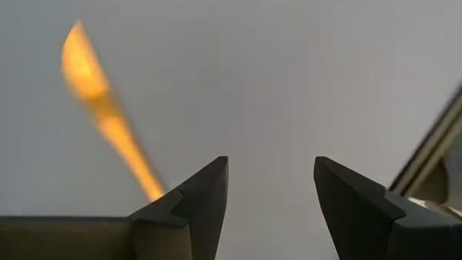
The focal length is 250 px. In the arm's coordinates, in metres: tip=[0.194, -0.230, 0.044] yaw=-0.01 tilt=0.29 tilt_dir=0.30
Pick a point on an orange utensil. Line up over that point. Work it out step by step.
Orange utensil: at (106, 112)
Going straight down, the gripper lands at: (242, 133)
Offset right in the image ~ -0.074 m
Offset up in the image ~ 0.017 m
Image right, in the arm's axes = (cos(yaw), sin(yaw)) = (cos(-0.01), sin(-0.01)) = (1.000, -0.010)
Image up, in the arm's axes = (-sin(yaw), cos(yaw)) = (0.010, 1.000)
Move = offset right * image right + offset up * image up = -0.074 * (1.000, -0.010) + 0.017 * (0.010, 1.000) = (-0.074, 0.018) m
Goal = tip + move = (0.194, -0.230) + (-0.074, 0.018) = (0.120, -0.212) m
Length of the move = sqrt((-0.074)**2 + 0.018**2) = 0.076 m
Lined up before moving (within 0.02 m)? 0.076 >= 0.02, so no
